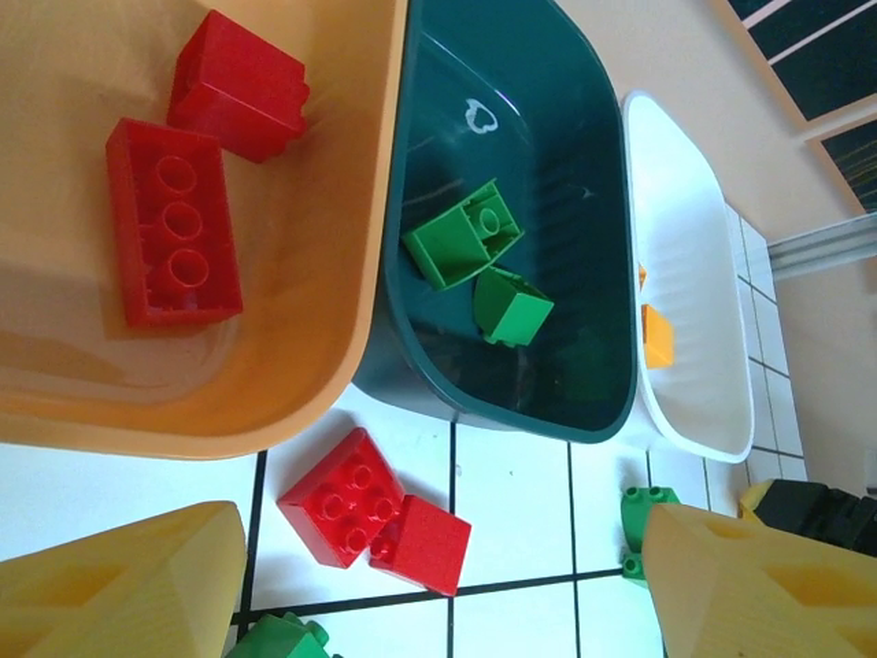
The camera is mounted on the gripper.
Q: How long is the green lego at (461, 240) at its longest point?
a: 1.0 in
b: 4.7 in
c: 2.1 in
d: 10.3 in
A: c: 2.1 in
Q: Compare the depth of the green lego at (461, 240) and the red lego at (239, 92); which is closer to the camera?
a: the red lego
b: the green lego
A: a: the red lego
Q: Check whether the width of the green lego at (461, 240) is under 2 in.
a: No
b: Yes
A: b: Yes
